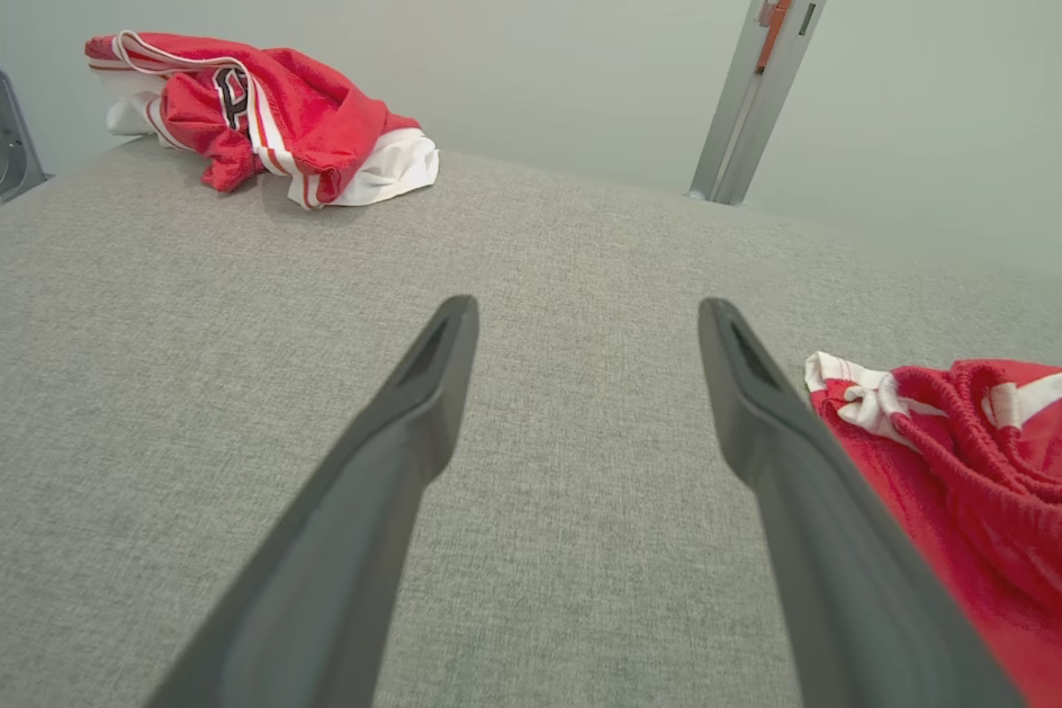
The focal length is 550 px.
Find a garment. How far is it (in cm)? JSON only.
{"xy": [243, 104], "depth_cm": 33.6}
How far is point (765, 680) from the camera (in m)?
0.171
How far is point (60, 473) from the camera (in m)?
0.183
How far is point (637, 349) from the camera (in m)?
0.275
